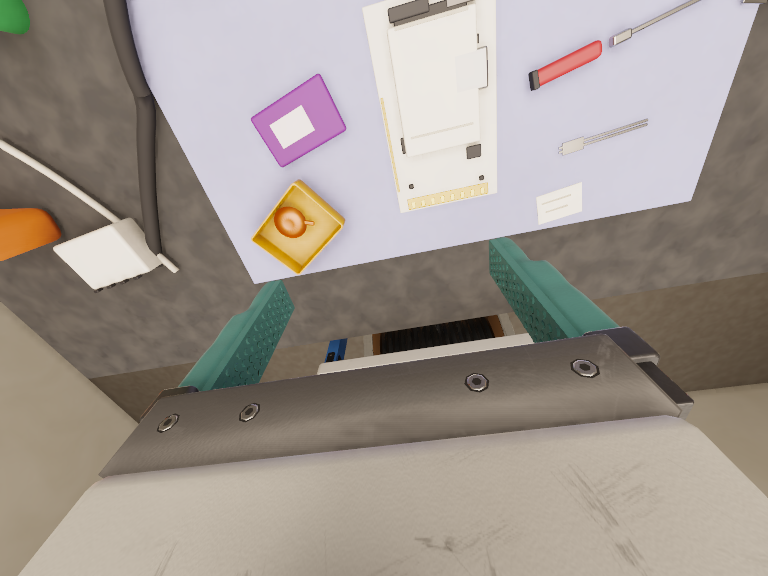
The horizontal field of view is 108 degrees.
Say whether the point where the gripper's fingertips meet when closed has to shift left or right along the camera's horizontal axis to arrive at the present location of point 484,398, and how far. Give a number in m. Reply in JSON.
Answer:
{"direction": "right", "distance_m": 0.019}

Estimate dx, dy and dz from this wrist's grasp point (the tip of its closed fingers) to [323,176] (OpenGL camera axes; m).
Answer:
(-0.097, 0.172, -0.296)

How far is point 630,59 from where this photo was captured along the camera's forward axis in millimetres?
366

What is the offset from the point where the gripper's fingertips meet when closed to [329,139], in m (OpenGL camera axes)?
(-0.081, 0.213, -0.261)

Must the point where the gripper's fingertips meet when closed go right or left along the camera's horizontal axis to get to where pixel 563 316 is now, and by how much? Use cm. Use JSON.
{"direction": "right", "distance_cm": 5.5}

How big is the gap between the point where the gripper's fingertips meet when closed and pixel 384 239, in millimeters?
359

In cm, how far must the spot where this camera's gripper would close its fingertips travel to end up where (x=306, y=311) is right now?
47.9

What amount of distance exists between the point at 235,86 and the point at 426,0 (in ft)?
0.884

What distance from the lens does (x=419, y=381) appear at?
60 mm

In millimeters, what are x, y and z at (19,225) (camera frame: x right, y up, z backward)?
(-579, 99, -445)

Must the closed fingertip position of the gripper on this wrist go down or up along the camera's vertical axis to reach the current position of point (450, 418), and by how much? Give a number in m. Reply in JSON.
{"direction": "down", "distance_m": 0.031}

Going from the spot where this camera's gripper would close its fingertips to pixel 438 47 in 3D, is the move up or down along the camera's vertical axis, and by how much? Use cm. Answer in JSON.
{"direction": "up", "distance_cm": 29.9}

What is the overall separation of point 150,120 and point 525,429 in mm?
574

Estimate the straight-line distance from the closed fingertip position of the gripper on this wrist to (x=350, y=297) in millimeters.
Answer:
432

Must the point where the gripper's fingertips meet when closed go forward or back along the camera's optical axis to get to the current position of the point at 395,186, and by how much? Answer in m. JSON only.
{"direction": "forward", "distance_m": 0.300}

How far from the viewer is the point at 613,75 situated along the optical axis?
0.375m

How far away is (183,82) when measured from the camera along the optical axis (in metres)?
0.386

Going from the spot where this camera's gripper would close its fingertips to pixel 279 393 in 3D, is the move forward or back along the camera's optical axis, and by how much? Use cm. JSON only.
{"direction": "back", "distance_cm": 8.6}

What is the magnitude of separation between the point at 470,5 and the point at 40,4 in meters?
0.536

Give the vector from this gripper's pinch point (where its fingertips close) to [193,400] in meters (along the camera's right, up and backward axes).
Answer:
(-0.048, -0.035, 0.082)
